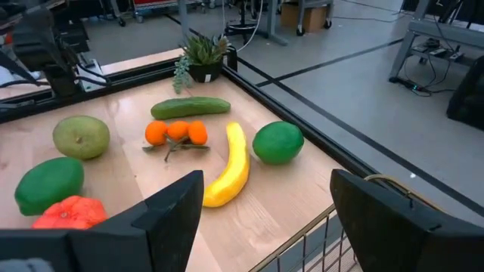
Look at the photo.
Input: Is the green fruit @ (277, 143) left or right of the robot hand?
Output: That's right.
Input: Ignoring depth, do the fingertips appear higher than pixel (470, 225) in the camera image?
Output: Yes.
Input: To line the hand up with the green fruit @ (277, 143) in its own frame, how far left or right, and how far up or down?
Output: Move the gripper 4.2 cm to the right and 8.6 cm down.
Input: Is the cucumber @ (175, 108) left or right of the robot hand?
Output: That's left.
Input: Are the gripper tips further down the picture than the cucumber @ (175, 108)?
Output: Yes.
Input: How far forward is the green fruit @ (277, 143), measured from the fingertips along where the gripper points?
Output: The green fruit @ (277, 143): 25.4 cm.
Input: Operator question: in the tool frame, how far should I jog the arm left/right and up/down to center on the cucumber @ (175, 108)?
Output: Aligning the claw with the cucumber @ (175, 108) in the end effector's frame takes 14.9 cm to the left and 6.4 cm down.
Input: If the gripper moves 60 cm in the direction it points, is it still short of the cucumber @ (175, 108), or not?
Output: No
